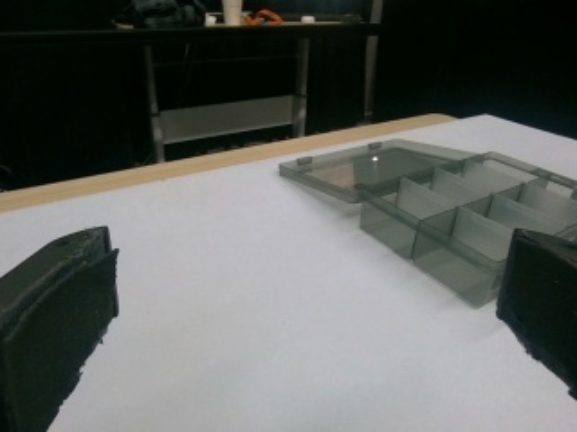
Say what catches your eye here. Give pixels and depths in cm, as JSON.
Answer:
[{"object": "box", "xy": [469, 211], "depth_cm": 32.2}]

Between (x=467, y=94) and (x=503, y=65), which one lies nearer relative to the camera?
(x=503, y=65)

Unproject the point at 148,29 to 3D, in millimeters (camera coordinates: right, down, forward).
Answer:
(-371, -494, 1018)

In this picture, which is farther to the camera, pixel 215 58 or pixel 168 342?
pixel 215 58

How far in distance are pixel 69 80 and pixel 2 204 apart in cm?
85.0

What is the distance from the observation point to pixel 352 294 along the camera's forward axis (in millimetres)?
297

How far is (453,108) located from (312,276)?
116.5 centimetres

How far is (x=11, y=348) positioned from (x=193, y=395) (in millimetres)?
185

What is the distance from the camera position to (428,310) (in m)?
0.286

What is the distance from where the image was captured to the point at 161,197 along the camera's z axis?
41.9 cm

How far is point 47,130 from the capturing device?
3.813ft

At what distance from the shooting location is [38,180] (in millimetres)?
1206

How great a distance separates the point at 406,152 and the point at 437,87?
91.5cm

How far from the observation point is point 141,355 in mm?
240

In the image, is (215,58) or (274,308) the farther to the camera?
(215,58)

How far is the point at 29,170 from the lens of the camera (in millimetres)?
1181

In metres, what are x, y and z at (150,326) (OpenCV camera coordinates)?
(-0.094, 0.075, 0.261)

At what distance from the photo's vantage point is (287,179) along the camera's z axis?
46.8 centimetres
